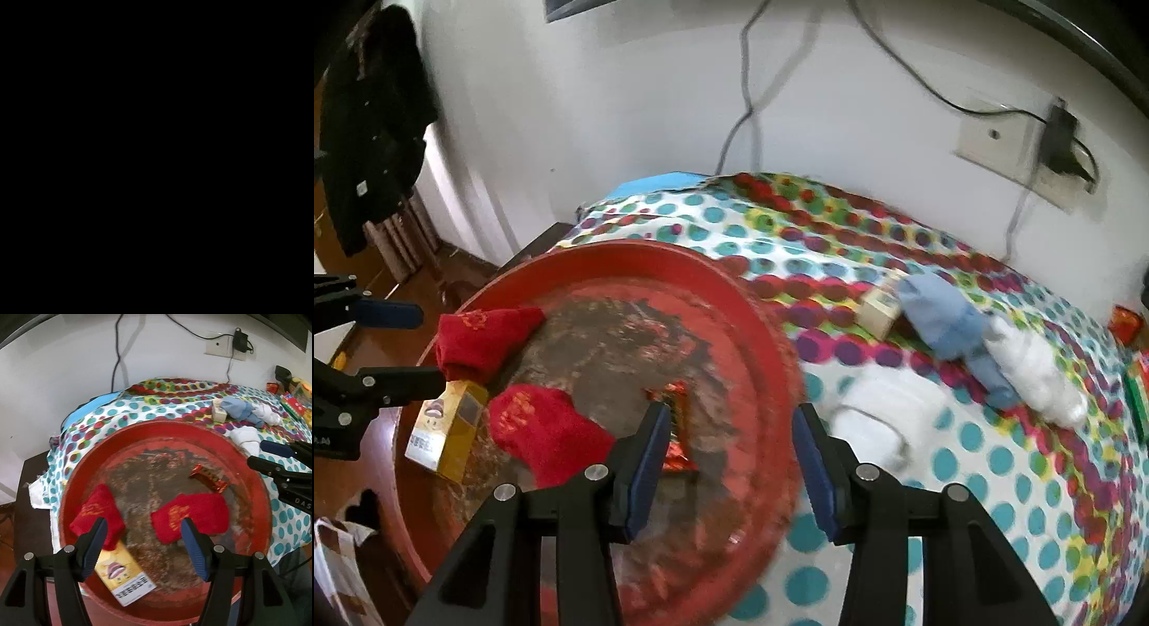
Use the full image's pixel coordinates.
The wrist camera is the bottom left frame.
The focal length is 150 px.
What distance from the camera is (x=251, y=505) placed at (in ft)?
0.69

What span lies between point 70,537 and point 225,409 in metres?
0.39

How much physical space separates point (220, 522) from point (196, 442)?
16.3cm

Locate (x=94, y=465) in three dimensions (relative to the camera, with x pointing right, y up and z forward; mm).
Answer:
(-108, 8, 242)

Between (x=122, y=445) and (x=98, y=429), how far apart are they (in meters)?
0.07

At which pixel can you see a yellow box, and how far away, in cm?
[125,575], 13.9 cm

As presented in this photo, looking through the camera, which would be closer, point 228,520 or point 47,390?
point 228,520

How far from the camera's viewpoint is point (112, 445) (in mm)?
254

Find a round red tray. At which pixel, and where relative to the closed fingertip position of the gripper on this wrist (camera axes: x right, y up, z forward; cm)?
(158, 427), offset (1.7, 12.4, 14.1)

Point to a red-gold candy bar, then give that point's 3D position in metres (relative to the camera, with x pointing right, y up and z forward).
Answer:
(209, 478), at (0.083, -0.013, 0.219)

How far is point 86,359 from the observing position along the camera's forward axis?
0.903 feet

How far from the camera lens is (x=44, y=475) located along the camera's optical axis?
41.3 cm

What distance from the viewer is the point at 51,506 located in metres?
0.33

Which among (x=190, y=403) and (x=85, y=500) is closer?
(x=85, y=500)

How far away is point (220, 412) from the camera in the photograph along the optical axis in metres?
0.29

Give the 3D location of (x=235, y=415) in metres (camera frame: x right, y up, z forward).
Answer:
(0.190, 0.131, 0.297)

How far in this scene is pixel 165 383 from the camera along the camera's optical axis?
14.73 inches

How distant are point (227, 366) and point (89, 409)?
463mm

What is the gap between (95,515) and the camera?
156 millimetres

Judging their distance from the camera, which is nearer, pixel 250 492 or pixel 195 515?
pixel 195 515
